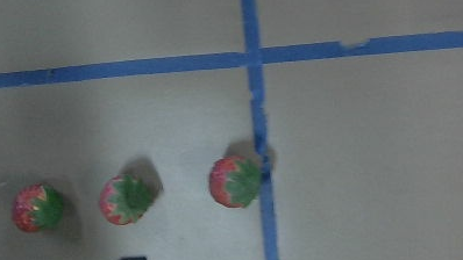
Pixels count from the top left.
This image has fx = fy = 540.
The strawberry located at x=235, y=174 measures 0.030 metres across.
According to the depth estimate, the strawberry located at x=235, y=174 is 0.317 metres from the camera.
